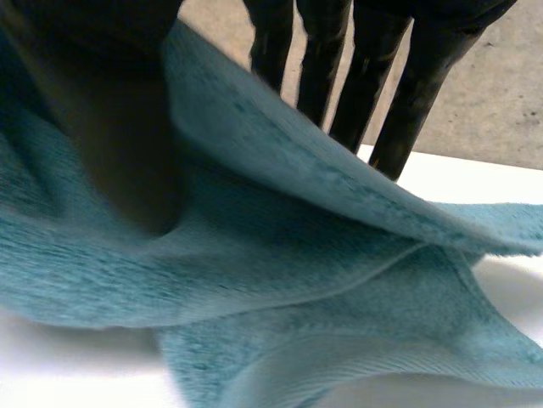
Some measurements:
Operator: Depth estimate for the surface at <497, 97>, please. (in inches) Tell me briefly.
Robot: The depth is 19.2 in.
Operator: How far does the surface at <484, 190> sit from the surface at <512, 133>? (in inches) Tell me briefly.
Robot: 5.9 in or so.
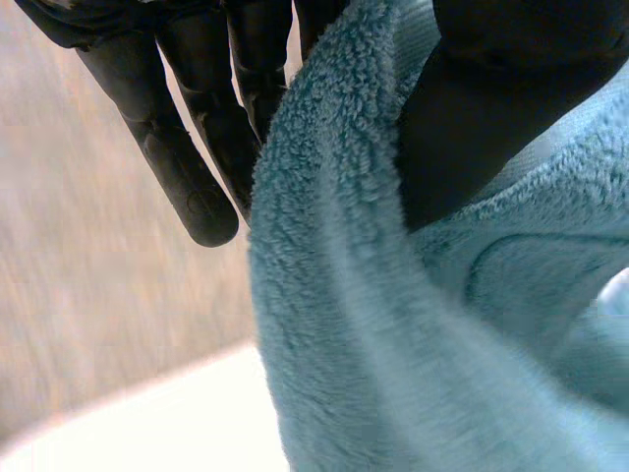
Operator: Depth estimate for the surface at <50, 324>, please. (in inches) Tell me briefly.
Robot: The depth is 21.5 in.
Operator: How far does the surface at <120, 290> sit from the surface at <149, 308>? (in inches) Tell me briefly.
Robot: 2.0 in or so.
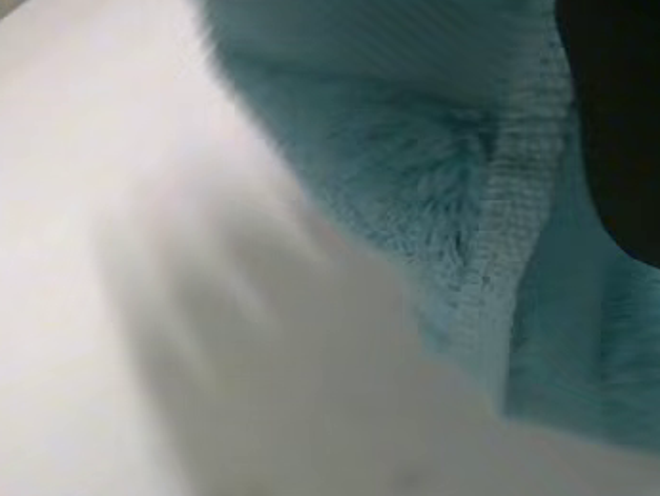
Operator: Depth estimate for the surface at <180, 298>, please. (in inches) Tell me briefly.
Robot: The depth is 10.6 in.
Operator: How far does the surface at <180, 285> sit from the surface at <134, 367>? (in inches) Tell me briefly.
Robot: 1.4 in or so.
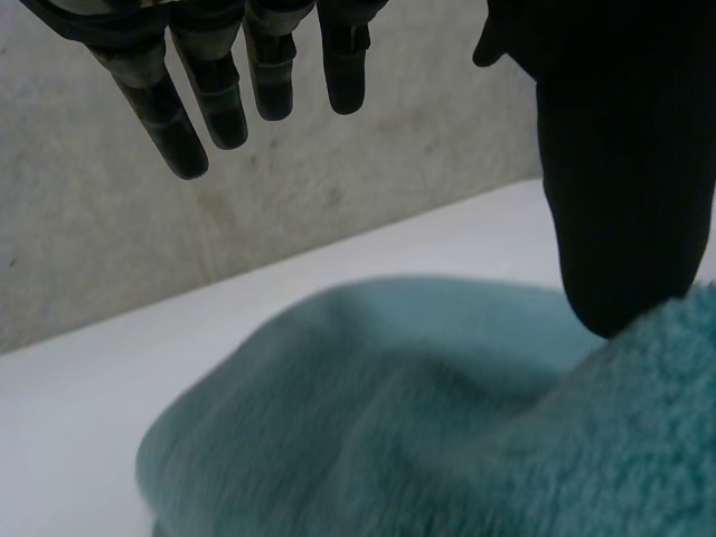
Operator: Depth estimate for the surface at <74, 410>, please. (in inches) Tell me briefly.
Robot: The depth is 14.2 in.
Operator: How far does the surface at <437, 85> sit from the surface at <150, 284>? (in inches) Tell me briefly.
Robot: 22.1 in or so.
